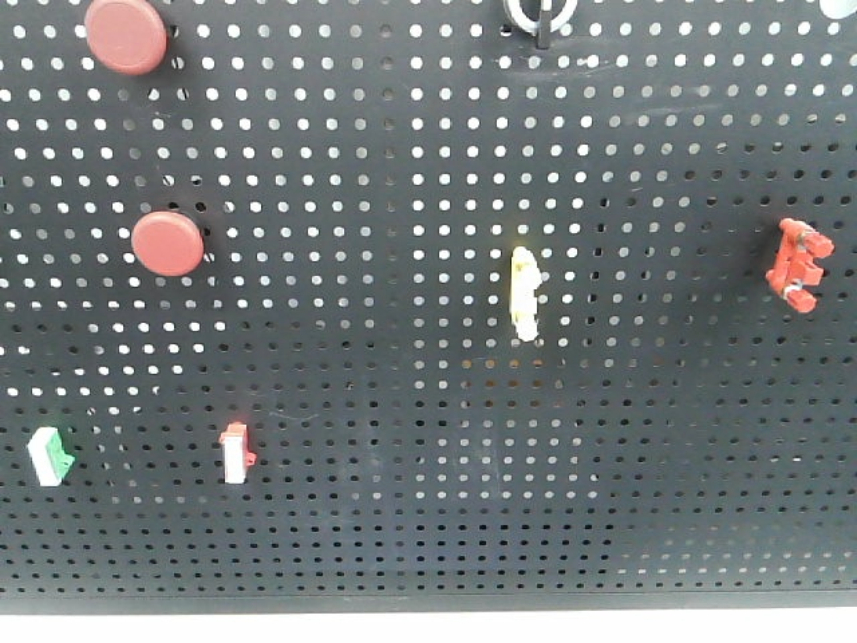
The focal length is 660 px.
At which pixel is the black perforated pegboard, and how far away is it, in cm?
(307, 306), 41.6 cm
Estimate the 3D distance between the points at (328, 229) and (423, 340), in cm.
9.6
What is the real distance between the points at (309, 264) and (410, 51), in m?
0.136
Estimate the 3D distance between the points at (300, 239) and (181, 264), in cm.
6.9
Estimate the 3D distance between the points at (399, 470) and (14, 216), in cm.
29.4
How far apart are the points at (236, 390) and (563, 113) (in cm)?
27.1
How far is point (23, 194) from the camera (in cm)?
38.1
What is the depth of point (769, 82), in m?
0.364
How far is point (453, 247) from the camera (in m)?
0.404
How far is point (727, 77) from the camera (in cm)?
36.3
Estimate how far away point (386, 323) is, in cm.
42.6
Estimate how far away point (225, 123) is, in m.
0.367
